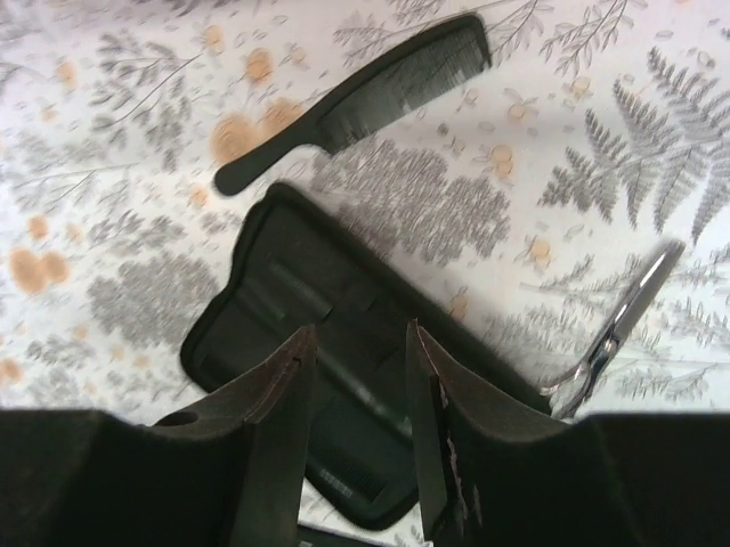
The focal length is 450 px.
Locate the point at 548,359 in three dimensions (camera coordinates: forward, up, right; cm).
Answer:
(28.5, -5.2, 11.7)

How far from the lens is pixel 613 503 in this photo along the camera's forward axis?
0.106 ft

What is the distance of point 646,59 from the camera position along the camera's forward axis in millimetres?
220

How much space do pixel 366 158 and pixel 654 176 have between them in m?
0.161

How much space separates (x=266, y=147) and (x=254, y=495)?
0.269 meters

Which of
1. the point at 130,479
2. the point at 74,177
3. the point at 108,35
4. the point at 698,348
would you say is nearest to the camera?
the point at 130,479

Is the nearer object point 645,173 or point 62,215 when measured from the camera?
point 645,173

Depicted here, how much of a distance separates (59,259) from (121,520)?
45.5cm

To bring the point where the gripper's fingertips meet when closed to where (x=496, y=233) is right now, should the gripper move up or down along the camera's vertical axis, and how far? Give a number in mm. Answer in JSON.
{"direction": "up", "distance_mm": 47}

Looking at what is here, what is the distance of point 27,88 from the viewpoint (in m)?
0.358

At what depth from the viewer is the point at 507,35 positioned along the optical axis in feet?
0.776

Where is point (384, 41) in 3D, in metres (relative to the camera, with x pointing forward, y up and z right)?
(0.258, 0.137, 0.011)

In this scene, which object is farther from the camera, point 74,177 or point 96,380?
point 96,380

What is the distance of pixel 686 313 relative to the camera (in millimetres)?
250

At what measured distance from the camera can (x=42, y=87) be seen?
1.157 ft

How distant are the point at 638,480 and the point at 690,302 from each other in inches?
10.63

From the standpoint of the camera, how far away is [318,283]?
11.41 inches

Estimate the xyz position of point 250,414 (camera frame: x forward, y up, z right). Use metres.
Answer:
(0.077, -0.023, -0.020)

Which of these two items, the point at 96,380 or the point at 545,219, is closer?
the point at 545,219

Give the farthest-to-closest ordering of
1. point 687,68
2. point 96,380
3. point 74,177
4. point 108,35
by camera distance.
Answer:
point 96,380 → point 74,177 → point 108,35 → point 687,68

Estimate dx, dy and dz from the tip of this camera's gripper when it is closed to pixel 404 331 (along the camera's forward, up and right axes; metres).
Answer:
(0.125, -0.013, 0.025)

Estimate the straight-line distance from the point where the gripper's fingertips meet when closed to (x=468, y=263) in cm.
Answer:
15.2

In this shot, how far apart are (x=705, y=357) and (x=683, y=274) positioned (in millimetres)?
52

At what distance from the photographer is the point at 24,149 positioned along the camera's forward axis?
381 millimetres

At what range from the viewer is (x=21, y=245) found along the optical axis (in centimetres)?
42.2

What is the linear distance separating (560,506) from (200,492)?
41 millimetres

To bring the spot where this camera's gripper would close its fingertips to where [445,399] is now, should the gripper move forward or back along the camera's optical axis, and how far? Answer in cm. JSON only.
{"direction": "back", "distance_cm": 6.3}
